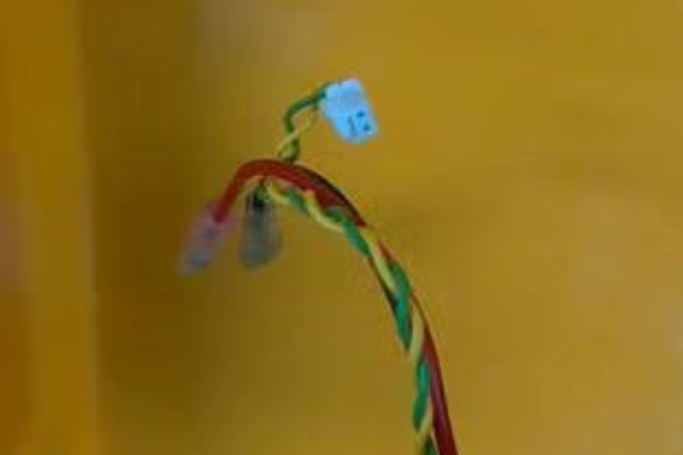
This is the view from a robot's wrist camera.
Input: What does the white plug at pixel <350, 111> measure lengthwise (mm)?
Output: Around 13 mm, longest side.
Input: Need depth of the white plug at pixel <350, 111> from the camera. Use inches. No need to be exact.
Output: It's about 7 in away.
